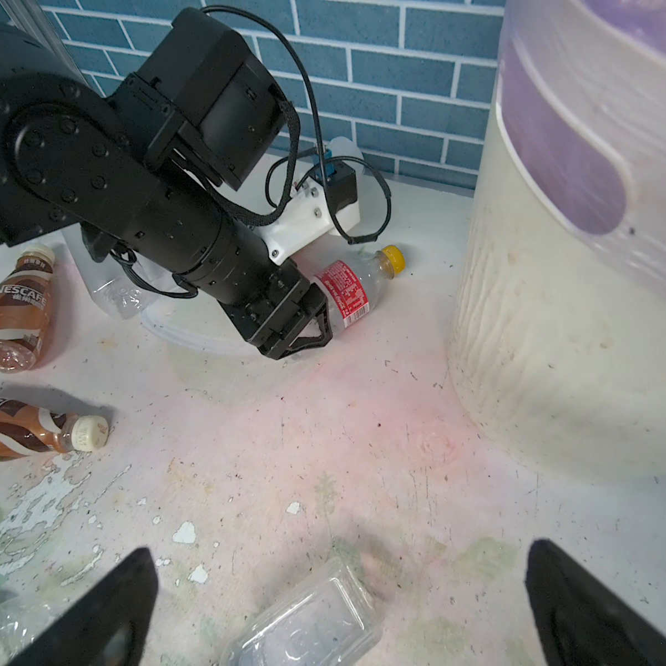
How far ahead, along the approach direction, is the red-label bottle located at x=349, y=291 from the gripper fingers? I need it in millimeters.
Around 309mm forward.
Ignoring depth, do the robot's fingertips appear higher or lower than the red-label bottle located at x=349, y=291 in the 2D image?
The robot's fingertips are lower in the 2D image.
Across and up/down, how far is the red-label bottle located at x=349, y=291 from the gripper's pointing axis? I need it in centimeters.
It's 1.4cm right and 4.0cm down.
